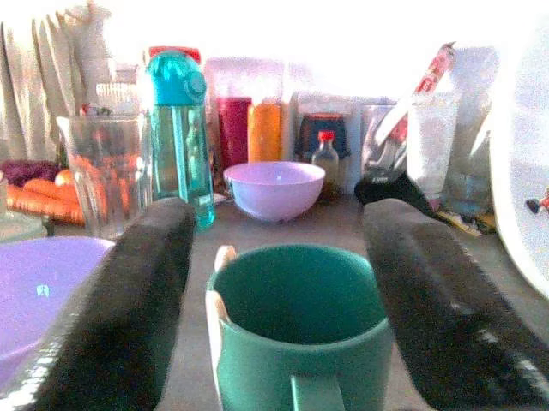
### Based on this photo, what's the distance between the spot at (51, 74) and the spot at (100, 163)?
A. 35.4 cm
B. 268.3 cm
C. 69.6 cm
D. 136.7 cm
C.

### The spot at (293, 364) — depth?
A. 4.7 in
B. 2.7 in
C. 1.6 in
A.

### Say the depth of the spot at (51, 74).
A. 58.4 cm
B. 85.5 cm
B.

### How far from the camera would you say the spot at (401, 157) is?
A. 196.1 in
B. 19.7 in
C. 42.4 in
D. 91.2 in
B.

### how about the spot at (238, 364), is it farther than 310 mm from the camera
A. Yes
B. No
B.

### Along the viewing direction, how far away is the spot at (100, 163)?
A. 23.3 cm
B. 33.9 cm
B.

